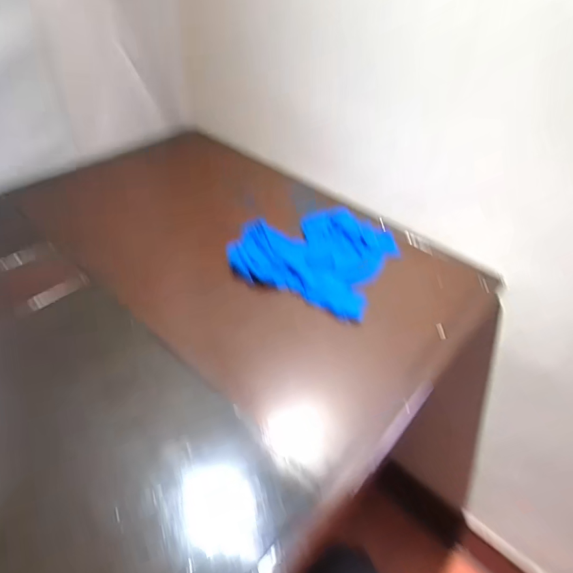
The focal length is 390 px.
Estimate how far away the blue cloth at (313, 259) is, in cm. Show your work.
Endpoints: (245, 224), (376, 277)
Real span ~ 19.8 cm
Span in pixels = sqrt((376 - 245)**2 + (277 - 224)**2) = 141 px
Distance from the camera = focal length * real span / span in pixels = 390 * 19.8 / 141 = 54.8 cm
